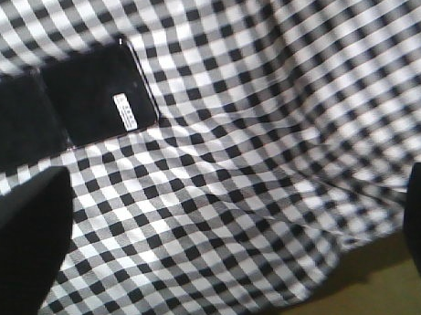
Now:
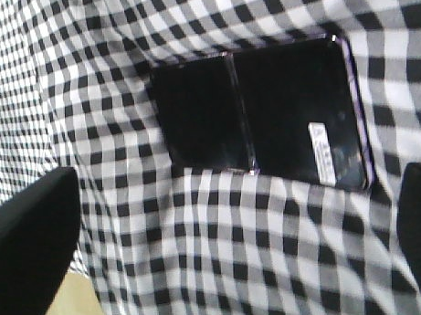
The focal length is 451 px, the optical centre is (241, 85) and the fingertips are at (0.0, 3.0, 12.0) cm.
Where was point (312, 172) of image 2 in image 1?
[119, 127]
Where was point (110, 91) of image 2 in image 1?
out of view
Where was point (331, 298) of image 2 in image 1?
[151, 190]
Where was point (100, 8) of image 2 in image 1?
out of view
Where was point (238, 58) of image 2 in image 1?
[45, 72]
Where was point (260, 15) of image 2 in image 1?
[69, 33]
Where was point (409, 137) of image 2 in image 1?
[175, 82]
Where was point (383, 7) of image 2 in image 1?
[149, 19]
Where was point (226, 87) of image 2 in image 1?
[35, 95]
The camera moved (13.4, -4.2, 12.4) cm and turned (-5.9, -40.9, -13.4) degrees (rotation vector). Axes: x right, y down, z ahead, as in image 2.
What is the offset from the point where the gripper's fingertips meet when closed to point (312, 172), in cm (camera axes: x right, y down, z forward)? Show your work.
In image 1: (119, 127)
Lens distortion: small
With the camera's turn undone = (119, 127) rotated by (5.9, 40.9, 13.4) degrees = (454, 90)
Shift in x = 454 - 312 = 142 px
Pixels from centre = 454 - 241 = 213 px
Depth = (focal length * move right - pixels from centre * move ahead) / shift = (451 * 13.4 - 213 * 12.4) / 142 = (6043.4 - 2641.2) / 142 = 3402.2 / 142 = 24.0 cm
Right of the camera = (x - centre x) * depth / focal length = (312 - 241) * 24.0 / 451 = 3.8 cm
Down from the camera = (y - centre y) * depth / focal length = (172 - 85) * 24.0 / 451 = 4.6 cm
Offset = (right, down, depth) - fingertips = (3.8, 4.6, 24.0) - (0.0, 3.0, 12.0) = (3.8, 1.6, 12.0) cm
Between the fingers? no
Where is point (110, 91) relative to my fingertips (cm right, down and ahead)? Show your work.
In image 1: out of view, so can't triangulate
Estimated depth: about 34.6 cm
Right of the camera = (x - centre x) * depth / focal length = (110 - 241) * 34.6 / 451 = -10.1 cm
Down from the camera = (y - centre y) * depth / focal length = (91 - 85) * 34.6 / 451 = 0.5 cm
Offset = (right, down, depth) - fingertips = (-10.1, 0.5, 34.6) - (0.0, 3.0, 12.0) = (-10.1, -2.5, 22.6) cm
Between the fingers? no
